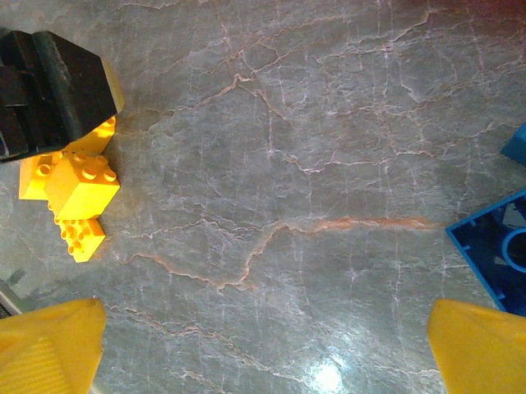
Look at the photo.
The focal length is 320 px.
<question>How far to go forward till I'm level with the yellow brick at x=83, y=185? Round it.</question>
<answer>About 13 cm, forward only.</answer>
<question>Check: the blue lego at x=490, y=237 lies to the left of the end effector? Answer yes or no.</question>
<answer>no</answer>
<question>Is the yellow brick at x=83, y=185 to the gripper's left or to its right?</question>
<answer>Going by the photo, left.</answer>
